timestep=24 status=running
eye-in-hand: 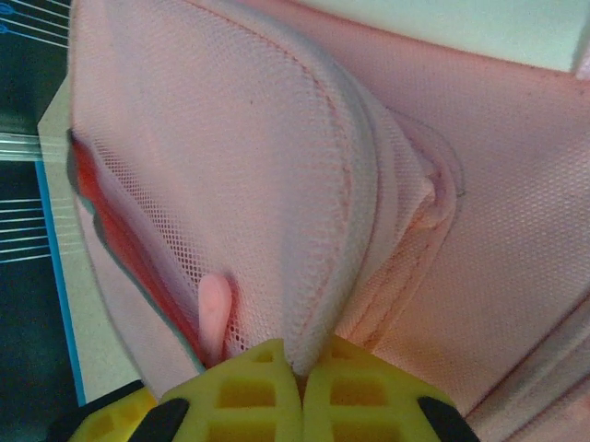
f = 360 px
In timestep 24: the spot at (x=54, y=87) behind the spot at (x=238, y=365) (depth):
18.5 inches.
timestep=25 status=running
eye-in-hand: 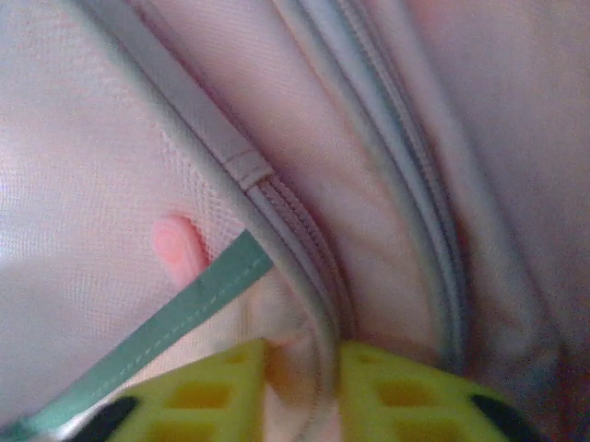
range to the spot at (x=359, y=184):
3.3 inches.
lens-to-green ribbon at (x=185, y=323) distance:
3.9 inches.
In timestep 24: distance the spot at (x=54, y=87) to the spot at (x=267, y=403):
25.5 inches.
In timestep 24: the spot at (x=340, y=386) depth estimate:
2.8 inches.
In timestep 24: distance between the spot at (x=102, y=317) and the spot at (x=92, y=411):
16.5 inches.
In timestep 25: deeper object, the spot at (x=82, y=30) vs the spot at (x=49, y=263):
The spot at (x=49, y=263).
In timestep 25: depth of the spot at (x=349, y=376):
2.8 inches.
